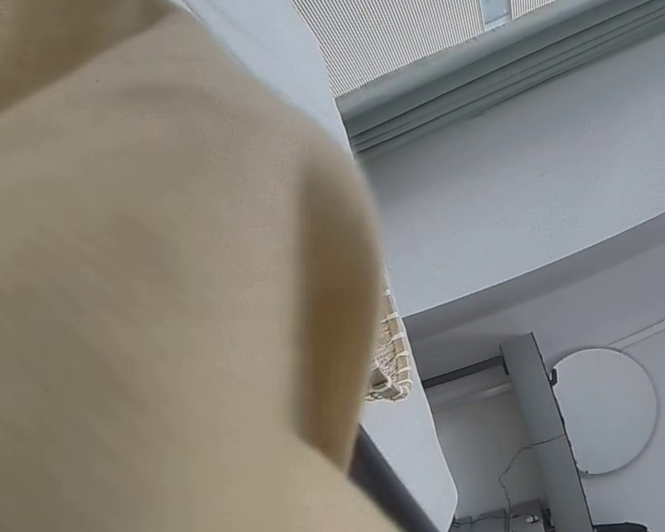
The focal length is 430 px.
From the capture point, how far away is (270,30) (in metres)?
0.79

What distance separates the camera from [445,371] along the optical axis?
227.1 centimetres

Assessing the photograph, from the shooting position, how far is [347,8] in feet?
4.16

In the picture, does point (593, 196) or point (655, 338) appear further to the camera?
point (655, 338)

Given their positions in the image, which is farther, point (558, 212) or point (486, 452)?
point (486, 452)

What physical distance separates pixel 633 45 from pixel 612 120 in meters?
0.42

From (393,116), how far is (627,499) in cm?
223.8

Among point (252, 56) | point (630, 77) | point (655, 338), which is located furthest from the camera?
point (655, 338)

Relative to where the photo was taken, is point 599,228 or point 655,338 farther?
point 655,338

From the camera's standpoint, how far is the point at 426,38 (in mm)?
1468

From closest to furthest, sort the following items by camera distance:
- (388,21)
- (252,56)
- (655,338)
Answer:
(252,56) → (388,21) → (655,338)

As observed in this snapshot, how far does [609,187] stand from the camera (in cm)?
156.5

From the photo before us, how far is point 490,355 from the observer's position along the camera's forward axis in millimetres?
2215

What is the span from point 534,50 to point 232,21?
142.1 centimetres

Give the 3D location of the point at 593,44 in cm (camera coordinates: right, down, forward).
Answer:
(115.0, -88.9, 152.9)

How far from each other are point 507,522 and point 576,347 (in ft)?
3.03

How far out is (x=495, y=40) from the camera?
56.46 inches

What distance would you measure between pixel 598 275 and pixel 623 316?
0.818 feet

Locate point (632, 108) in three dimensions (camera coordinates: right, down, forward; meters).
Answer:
(1.303, -0.607, 1.554)

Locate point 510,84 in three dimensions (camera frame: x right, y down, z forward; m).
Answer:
(0.776, -0.739, 1.653)

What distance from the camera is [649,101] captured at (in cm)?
153.0

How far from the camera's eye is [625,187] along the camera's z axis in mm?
1543

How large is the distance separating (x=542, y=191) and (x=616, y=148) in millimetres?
376
